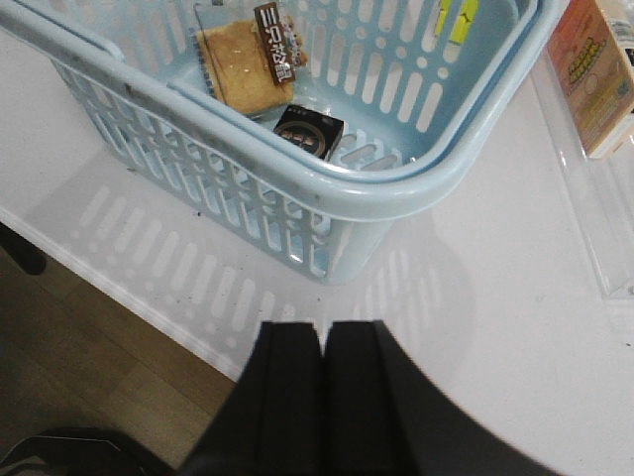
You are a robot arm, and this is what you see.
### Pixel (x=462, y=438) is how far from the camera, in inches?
3 inches

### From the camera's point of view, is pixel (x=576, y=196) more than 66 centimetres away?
no

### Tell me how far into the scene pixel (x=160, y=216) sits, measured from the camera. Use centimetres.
41 centimetres

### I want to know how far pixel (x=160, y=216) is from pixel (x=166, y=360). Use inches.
33 inches

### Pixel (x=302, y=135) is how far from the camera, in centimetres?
42 centimetres

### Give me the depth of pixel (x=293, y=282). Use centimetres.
39 centimetres

